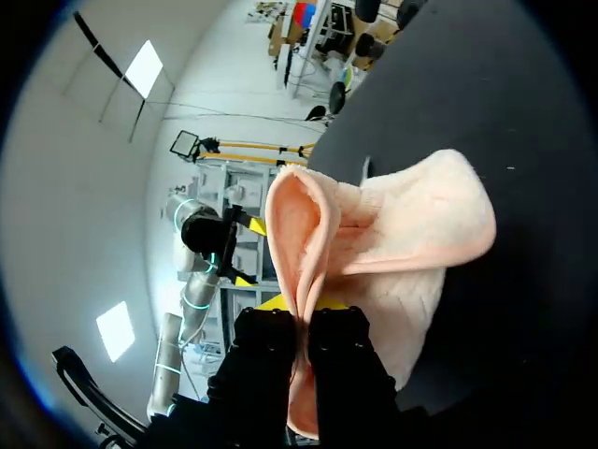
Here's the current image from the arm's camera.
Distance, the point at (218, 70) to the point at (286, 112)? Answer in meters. 1.29 metres
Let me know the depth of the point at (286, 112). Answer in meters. 2.25 metres
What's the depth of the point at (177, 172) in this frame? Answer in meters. 2.07 metres
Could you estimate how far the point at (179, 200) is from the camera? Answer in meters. 0.46 metres
